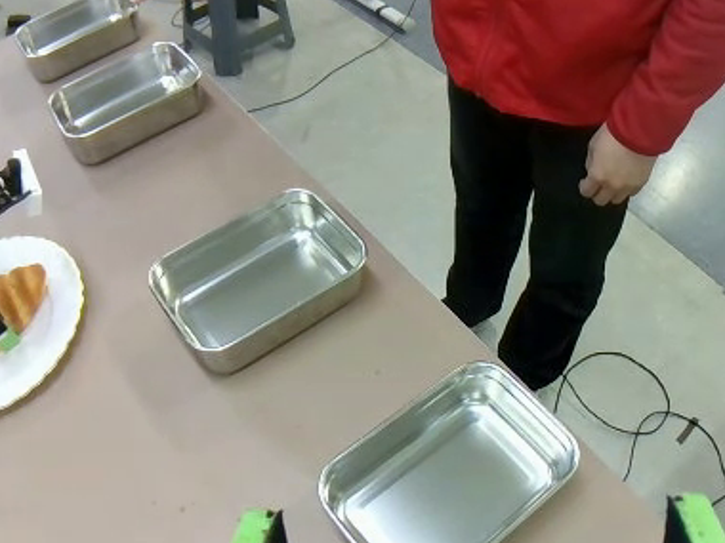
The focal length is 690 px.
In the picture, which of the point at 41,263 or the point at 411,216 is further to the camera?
the point at 411,216

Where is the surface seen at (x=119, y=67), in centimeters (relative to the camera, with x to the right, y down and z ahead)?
(-32.8, -27.4, 86.1)

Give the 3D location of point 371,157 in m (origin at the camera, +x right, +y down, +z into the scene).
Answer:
(0.023, -0.359, 2.144)

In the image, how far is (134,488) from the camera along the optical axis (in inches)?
21.70

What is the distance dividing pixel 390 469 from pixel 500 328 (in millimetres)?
1224

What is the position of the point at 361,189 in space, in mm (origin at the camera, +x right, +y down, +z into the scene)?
(-5, -245, 2052)

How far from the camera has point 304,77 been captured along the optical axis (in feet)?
7.942

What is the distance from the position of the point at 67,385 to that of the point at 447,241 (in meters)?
1.415

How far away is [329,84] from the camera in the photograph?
2.392m

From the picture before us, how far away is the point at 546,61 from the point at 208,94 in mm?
432

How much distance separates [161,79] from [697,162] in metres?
1.874

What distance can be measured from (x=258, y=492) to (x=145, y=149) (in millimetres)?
467

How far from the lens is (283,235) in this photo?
69.7cm

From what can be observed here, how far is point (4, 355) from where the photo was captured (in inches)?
24.62

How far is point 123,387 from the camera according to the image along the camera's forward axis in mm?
613

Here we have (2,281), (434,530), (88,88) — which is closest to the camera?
(434,530)

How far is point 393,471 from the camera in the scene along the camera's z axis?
1.797 feet

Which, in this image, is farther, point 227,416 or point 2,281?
point 2,281

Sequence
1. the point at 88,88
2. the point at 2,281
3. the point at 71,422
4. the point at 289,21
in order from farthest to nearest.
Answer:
1. the point at 289,21
2. the point at 88,88
3. the point at 2,281
4. the point at 71,422

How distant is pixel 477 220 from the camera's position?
4.279 feet

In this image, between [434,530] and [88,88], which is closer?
[434,530]

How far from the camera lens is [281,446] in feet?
1.882

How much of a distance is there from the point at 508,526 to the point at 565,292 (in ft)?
2.551
